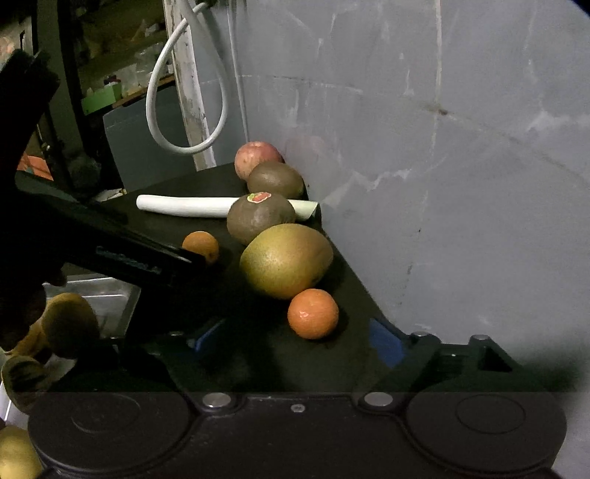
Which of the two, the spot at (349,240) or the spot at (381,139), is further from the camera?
the spot at (349,240)
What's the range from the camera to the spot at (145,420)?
4 cm
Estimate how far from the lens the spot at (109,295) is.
21 cm
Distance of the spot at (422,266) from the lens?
13 cm
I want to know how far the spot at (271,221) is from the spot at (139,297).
13 cm
